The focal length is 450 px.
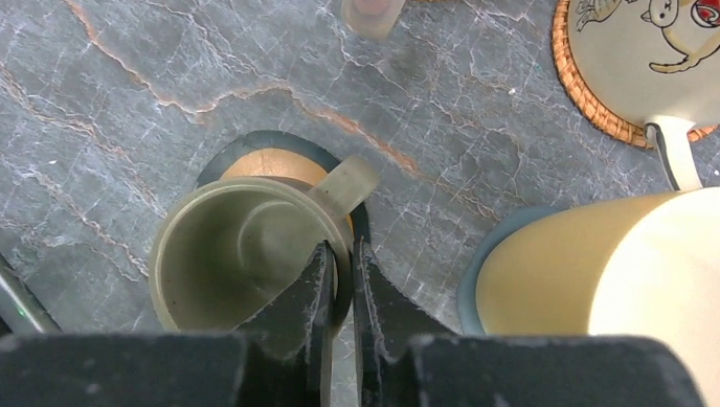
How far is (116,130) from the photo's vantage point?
19.8 cm

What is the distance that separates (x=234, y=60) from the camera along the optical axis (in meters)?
0.207

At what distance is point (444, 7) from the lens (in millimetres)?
221

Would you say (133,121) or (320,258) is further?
(133,121)

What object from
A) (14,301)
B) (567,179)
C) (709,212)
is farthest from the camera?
(567,179)

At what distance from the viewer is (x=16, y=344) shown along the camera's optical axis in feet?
0.112

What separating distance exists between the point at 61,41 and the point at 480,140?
0.198m

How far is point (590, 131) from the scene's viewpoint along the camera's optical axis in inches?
8.92

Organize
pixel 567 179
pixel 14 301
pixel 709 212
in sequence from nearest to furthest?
pixel 709 212, pixel 14 301, pixel 567 179

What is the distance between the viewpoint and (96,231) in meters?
0.195

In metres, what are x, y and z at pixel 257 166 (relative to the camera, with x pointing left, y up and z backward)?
(0.046, 0.017, -0.204)

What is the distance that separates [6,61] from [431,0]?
0.643 ft

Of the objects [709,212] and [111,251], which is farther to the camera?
[111,251]

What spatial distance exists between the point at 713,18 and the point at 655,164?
95 millimetres

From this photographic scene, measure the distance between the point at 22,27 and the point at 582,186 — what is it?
0.270m

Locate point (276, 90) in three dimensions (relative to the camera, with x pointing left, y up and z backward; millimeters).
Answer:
(39, 52, -208)

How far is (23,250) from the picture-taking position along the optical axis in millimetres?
190

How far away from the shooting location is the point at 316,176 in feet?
0.674

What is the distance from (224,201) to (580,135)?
17.5cm

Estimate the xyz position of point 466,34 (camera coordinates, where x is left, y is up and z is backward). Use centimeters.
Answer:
(-5.2, 8.3, -22.1)

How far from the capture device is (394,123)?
8.43 inches

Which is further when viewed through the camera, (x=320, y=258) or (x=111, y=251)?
(x=111, y=251)

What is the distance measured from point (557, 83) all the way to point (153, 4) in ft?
0.645
